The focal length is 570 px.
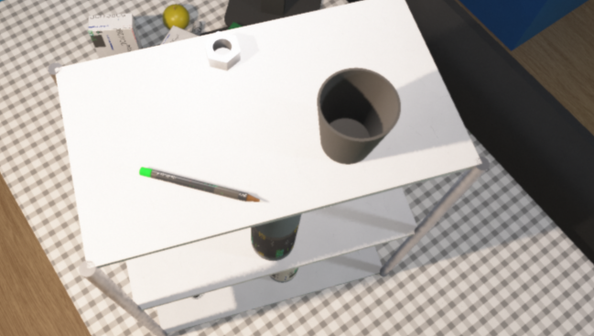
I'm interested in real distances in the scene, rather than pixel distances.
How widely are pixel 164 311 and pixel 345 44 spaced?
646 mm

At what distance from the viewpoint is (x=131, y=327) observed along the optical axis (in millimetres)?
1077

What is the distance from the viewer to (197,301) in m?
1.096

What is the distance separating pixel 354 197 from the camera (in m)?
0.632

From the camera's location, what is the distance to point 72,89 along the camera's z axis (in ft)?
2.169

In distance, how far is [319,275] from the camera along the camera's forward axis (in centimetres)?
113.4

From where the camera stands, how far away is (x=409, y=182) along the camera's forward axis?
25.35 inches

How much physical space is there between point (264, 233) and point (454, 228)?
0.585 m

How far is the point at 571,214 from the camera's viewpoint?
125.2 centimetres

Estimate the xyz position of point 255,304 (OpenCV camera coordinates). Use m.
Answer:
(-0.079, 0.261, 1.102)

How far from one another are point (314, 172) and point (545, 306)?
2.421ft

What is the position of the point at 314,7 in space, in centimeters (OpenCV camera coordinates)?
(4.2, -38.7, 138.6)

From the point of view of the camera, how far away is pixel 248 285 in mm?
1115

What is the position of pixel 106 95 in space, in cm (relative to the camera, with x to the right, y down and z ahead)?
(-22.3, -8.5, 66.1)

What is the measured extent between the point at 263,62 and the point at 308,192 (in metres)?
0.175

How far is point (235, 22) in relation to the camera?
135.4 centimetres
